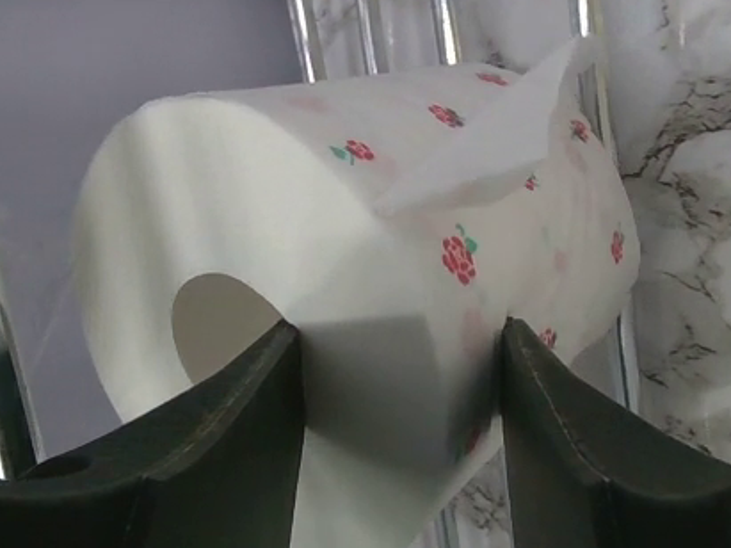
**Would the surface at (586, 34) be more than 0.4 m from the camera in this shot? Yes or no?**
no

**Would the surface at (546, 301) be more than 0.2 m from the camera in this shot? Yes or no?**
no

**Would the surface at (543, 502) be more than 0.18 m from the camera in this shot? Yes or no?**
no

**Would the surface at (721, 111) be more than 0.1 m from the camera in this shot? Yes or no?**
yes

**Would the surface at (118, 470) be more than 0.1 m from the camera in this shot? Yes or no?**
no

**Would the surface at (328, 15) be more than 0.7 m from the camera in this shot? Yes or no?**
no

